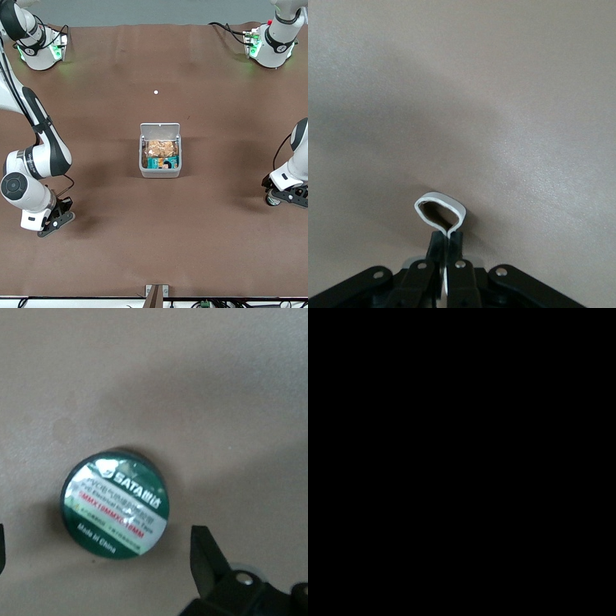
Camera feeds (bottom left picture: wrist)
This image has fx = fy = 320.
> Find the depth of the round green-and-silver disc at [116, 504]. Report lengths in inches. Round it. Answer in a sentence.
I'd estimate 6 inches.
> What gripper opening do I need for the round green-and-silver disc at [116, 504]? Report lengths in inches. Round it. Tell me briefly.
Somewhere near 2 inches.
